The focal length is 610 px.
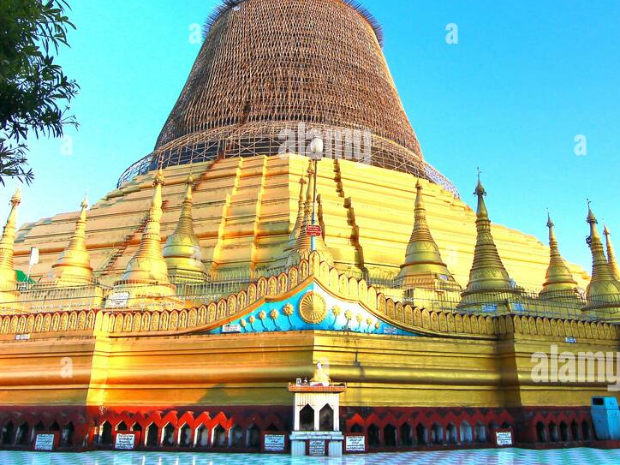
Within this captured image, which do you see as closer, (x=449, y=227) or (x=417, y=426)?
(x=417, y=426)

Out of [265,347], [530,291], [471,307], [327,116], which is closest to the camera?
[265,347]

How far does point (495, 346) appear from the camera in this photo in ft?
51.4

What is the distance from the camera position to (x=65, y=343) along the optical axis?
49.7 ft

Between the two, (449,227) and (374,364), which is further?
(449,227)

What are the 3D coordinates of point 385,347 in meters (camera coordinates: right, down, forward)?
(1.71, 2.55, 13.98)

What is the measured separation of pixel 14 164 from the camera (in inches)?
356

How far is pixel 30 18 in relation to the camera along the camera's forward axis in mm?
7401

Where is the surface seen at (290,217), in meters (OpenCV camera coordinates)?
(-0.75, -0.65, 24.56)

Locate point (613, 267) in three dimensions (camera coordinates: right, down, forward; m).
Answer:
(13.42, 1.52, 27.01)

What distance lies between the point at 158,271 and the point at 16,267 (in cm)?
1127

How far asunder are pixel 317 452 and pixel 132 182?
25.0 metres

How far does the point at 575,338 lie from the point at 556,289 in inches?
205

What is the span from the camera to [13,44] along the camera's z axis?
7323mm

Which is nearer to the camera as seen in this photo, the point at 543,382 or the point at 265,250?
the point at 543,382

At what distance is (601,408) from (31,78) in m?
14.7

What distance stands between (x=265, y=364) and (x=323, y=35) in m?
30.5

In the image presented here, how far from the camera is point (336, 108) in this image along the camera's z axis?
1405 inches

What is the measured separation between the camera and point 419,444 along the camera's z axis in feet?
45.3

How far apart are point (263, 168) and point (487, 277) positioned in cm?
1355

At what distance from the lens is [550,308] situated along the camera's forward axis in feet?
59.5

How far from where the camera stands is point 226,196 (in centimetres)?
2697

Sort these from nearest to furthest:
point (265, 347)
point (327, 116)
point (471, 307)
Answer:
point (265, 347)
point (471, 307)
point (327, 116)
